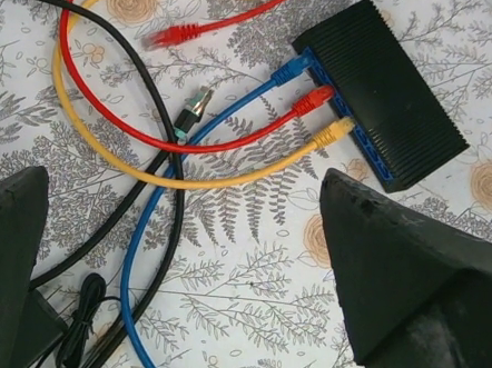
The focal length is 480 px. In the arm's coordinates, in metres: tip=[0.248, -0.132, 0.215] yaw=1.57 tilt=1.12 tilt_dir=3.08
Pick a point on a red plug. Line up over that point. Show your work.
Red plug: pixel (314, 99)
Where the gripper would land: (146, 208)
Offset right in the picture ≈ 0.123 m
Offset up in the picture ≈ 0.082 m
Picture right, in the arm's axes = (cos(yaw), sin(yaw)) = (cos(1.57), sin(1.57)) = (0.001, 1.000)
Picture up, in the arm's axes = (-sin(yaw), cos(yaw)) = (-1.000, 0.001)
Move = offset right * picture right + offset up * picture up = 0.123 * (0.001, 1.000) + 0.082 * (-1.000, 0.001) = (-0.082, 0.123) m
Target = tip + move = (0.248, -0.132) + (-0.082, 0.123) = (0.166, -0.009) m
Length of the move = sqrt((-0.082)^2 + 0.123^2) = 0.148 m
Lined up to begin with (within 0.02 m)? 0.148 >= 0.02, so no
